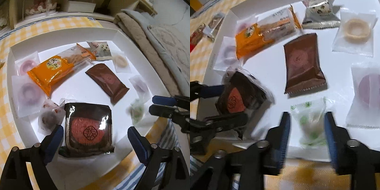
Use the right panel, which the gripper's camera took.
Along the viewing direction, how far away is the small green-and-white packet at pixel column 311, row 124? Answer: roughly 15.0 cm
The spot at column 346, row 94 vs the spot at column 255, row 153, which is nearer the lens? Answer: the spot at column 255, row 153
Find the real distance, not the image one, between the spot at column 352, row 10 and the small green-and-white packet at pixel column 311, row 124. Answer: roughly 18.1 cm
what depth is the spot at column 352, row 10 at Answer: roughly 18.0 cm
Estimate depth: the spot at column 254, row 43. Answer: roughly 22.7 cm
